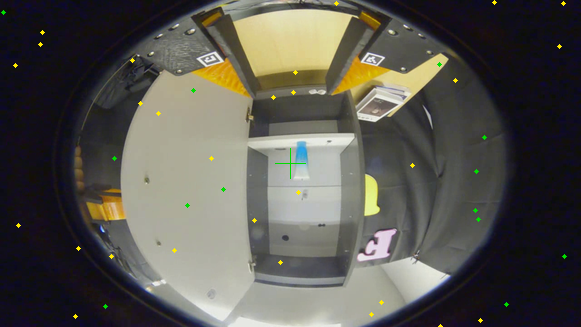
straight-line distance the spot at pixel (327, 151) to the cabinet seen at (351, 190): 0.24 m
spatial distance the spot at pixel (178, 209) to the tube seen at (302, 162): 0.38 m
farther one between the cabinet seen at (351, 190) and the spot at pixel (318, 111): The spot at pixel (318, 111)
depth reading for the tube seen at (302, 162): 0.47 m
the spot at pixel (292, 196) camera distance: 0.73 m
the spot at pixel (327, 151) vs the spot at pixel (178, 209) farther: The spot at pixel (327, 151)
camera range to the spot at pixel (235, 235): 0.35 m
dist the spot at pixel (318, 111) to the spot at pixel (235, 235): 0.67 m
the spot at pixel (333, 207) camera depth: 0.69 m
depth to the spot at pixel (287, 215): 0.72 m
